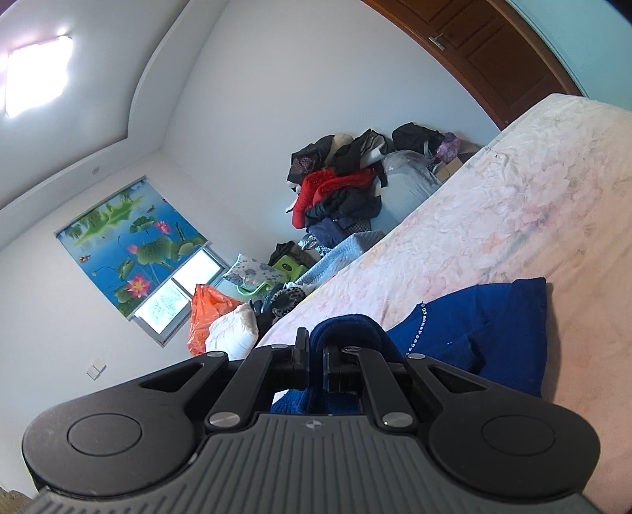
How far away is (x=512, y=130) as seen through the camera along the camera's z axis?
494 millimetres

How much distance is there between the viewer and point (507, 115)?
1694 millimetres

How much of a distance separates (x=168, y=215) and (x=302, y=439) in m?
3.311

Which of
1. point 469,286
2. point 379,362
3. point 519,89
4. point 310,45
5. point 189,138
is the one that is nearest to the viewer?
point 379,362

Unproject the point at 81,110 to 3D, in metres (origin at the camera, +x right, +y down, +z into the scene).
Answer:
(-2.014, -1.337, 1.729)

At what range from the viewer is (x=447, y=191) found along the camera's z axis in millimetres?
630

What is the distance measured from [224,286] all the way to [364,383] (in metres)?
2.951

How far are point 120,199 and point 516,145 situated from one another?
3312 mm

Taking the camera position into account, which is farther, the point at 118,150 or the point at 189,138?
the point at 189,138

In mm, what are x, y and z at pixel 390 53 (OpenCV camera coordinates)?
(615, -1620, 1794)

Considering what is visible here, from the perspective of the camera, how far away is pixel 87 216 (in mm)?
2323

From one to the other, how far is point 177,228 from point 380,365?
3216 mm

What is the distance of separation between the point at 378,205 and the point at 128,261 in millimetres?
2282

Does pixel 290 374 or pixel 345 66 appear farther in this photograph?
pixel 345 66

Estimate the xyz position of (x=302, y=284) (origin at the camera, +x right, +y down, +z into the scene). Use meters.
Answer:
(-0.034, 0.090, 1.231)

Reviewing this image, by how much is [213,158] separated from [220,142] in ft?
0.750

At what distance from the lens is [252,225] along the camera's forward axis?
131.32 inches

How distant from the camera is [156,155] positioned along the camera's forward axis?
3170mm

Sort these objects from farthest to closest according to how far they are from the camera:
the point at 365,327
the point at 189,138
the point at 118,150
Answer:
the point at 189,138 > the point at 118,150 > the point at 365,327

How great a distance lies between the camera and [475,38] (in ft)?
4.723

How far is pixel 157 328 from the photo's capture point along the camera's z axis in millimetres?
2346

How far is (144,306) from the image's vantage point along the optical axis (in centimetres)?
236.3

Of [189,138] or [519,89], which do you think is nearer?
[519,89]
